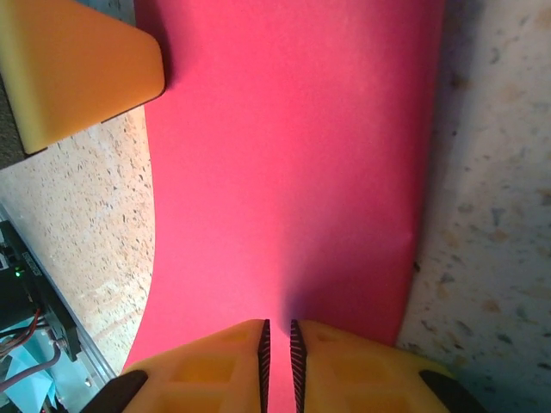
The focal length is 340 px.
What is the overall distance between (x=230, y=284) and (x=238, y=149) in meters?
0.045

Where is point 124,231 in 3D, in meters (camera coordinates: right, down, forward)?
(-0.073, 0.010, 0.161)

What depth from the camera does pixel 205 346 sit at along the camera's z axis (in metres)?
0.073

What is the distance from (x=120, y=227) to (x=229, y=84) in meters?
0.110

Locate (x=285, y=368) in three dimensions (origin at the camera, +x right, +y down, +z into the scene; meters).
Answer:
(0.003, 0.048, 0.101)

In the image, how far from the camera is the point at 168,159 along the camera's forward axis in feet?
0.360

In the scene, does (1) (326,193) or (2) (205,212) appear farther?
(2) (205,212)

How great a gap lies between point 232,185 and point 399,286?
0.049 metres

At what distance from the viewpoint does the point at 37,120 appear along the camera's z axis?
0.229 feet

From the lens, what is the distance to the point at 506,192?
49 mm

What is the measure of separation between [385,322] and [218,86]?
67 millimetres

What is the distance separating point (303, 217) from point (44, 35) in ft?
0.214

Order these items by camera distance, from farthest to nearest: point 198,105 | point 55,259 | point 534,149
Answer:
1. point 55,259
2. point 198,105
3. point 534,149

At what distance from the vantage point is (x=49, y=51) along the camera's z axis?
68 millimetres

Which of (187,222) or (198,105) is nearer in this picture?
(198,105)

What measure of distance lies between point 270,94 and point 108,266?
0.545 feet

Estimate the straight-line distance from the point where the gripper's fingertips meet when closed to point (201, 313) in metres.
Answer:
0.047

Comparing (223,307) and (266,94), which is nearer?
(266,94)

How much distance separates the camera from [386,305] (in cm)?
6.9

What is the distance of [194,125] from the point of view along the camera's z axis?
0.094 meters

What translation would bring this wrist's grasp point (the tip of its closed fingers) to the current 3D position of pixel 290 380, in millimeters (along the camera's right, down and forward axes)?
(3, 17, 8)

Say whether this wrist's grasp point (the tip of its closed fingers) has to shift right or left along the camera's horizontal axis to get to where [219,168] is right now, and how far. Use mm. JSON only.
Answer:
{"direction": "left", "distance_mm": 17}

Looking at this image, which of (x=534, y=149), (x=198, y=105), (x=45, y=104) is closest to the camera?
(x=534, y=149)

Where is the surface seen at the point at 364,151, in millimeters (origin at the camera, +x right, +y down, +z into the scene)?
(16, -11, 62)

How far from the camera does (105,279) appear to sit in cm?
20.8

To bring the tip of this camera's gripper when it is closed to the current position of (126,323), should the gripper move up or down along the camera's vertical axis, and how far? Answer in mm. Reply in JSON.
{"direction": "down", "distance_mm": 36}

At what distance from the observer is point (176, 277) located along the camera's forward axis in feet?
0.439
